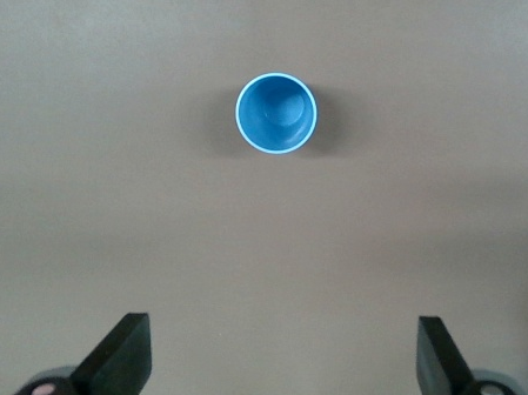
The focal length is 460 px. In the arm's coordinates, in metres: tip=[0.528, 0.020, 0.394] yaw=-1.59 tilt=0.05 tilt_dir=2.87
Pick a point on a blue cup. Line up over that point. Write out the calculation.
Blue cup: pixel (276, 109)
Spot straight below the gripper: (309, 157)
Offset right in the image ≈ -0.039 m
Offset up in the image ≈ 0.059 m
Image right, in the arm's axes = (cos(yaw), sin(yaw)) = (cos(-1.59), sin(-1.59)) = (-0.019, -1.000)
Image up, in the arm's axes = (-sin(yaw), cos(yaw)) = (1.000, -0.019)
Move = offset right · image right + offset up · image up = -0.039 · (-0.019, -1.000) + 0.059 · (1.000, -0.019) = (0.060, 0.038) m
Goal = tip + move = (0.528, 0.020) + (0.060, 0.038) = (0.588, 0.058) m
Length of the move = √(0.060² + 0.038²) = 0.071 m
Already lined up (within 0.02 m)? 0.071 ≥ 0.02, so no
